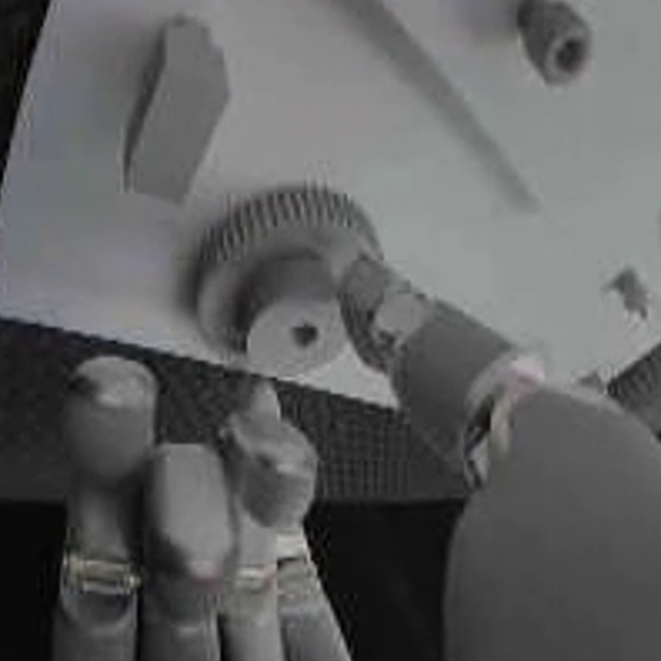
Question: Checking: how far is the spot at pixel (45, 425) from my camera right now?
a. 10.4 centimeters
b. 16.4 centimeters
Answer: b. 16.4 centimeters

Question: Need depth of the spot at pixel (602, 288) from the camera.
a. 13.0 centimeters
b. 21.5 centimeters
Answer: b. 21.5 centimeters

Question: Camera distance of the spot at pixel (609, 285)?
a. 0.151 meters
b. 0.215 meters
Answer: b. 0.215 meters

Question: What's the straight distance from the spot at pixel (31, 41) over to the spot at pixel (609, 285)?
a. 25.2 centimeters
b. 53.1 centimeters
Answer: a. 25.2 centimeters

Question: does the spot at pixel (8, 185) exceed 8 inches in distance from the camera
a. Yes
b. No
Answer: b. No

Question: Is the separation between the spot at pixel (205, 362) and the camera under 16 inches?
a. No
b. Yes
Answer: b. Yes

